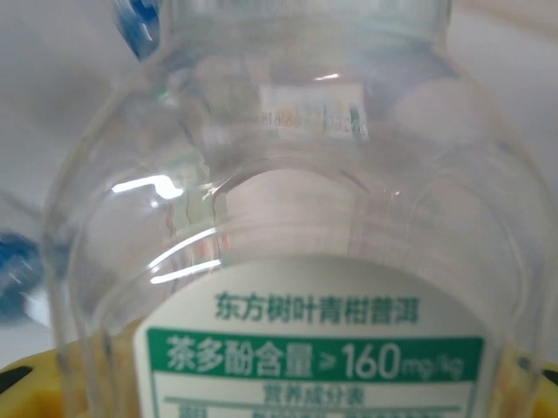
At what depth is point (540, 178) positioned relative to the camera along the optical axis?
0.290m

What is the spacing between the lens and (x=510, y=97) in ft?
1.077

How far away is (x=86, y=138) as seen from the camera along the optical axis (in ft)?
1.145

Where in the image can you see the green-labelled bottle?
(305, 262)

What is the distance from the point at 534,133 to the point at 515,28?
0.137 m

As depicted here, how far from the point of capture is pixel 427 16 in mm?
376

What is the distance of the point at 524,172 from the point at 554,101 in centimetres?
9.1

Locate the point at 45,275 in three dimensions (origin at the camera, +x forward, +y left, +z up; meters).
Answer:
(0.284, 0.194, -0.056)

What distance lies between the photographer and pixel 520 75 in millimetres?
338

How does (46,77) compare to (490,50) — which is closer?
(490,50)

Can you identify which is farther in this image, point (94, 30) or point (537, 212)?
point (94, 30)

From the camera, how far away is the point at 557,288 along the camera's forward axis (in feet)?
0.827

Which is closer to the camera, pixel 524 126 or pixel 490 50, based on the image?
pixel 524 126

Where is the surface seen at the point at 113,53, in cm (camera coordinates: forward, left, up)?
(40.6, 19.5, 18.6)

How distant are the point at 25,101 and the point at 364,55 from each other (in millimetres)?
379

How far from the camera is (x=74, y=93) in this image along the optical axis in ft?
1.261

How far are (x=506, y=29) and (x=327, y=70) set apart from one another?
206 millimetres

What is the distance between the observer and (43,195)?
1.084 feet
